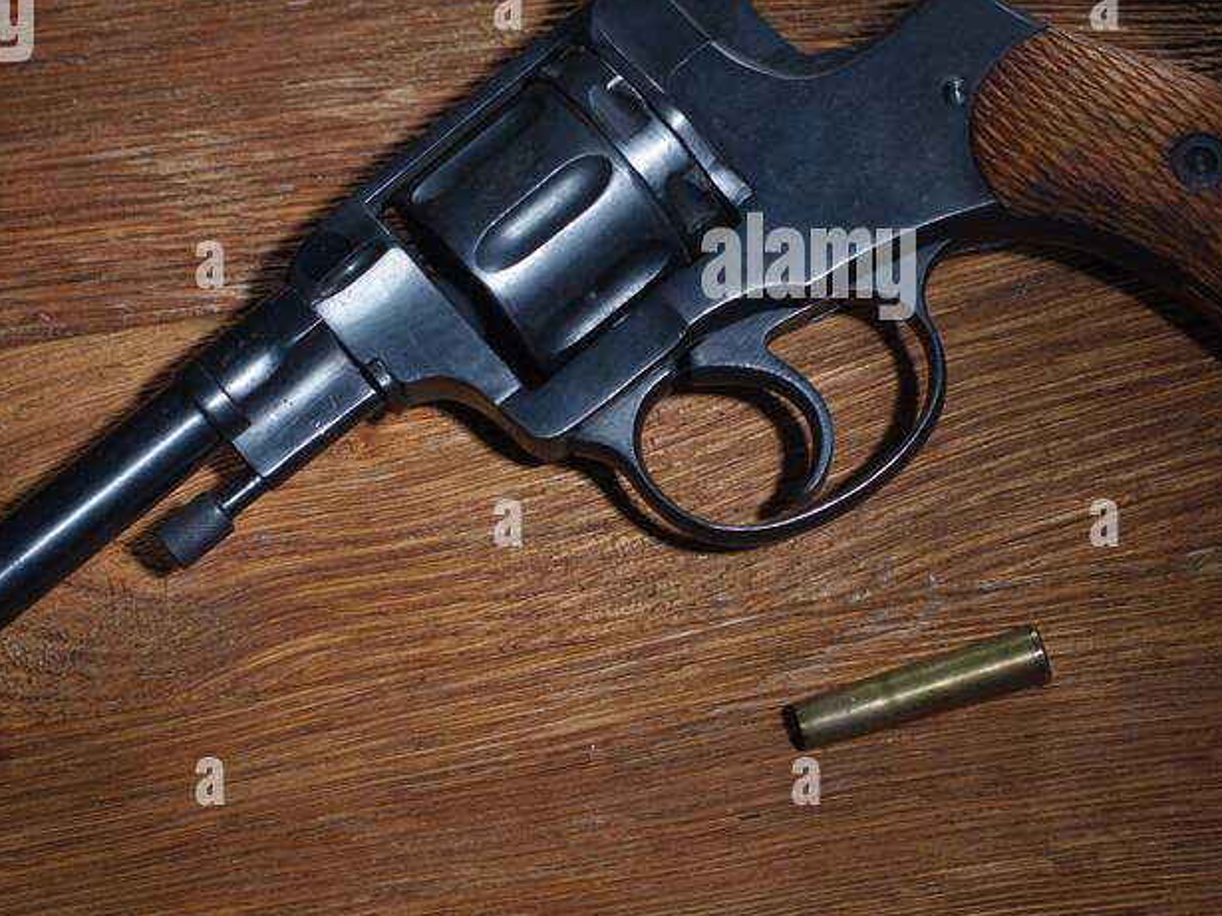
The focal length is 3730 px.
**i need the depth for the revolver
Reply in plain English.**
Roughly 52.5cm.

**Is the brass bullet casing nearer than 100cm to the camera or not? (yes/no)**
Yes.

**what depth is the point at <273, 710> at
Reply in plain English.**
It's roughly 54.6cm from the lens.

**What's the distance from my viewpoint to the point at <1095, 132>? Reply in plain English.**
Depth: 51.8cm.

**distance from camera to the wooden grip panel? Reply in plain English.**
The depth is 51.7cm.

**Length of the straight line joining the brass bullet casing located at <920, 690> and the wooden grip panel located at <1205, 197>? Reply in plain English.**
roughly 8.2cm

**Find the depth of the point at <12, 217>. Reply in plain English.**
56.5cm from the camera.

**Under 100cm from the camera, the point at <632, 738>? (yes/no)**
Yes.

